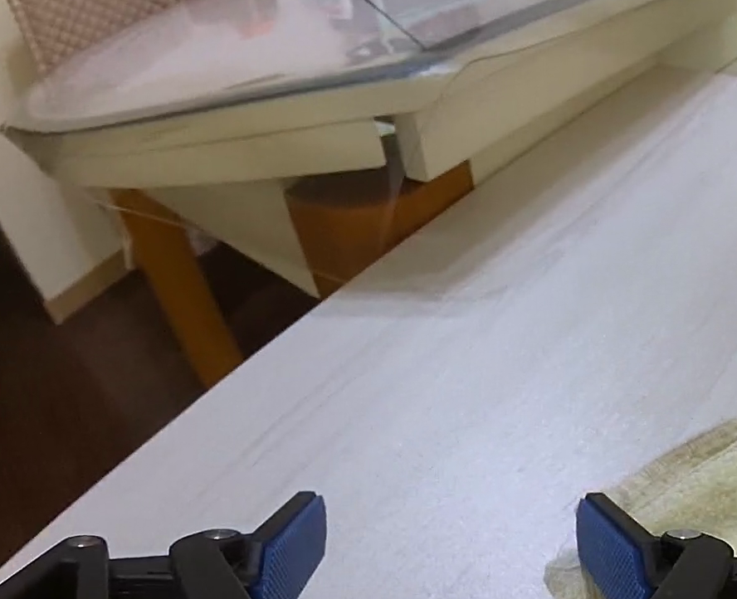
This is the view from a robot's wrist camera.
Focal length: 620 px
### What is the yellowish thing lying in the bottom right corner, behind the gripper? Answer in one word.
Cloth

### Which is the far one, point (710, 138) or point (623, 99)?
Point (623, 99)

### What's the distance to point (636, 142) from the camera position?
360 mm

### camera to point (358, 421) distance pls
244 mm

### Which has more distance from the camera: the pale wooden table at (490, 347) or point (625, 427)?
The pale wooden table at (490, 347)

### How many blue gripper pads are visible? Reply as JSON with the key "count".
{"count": 2}

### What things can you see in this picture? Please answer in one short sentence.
I can see a white tabletop, a cream table with a clear cover, brown wooden legs, a yellowish cloth, a dark floor and a gripper with blue pads.

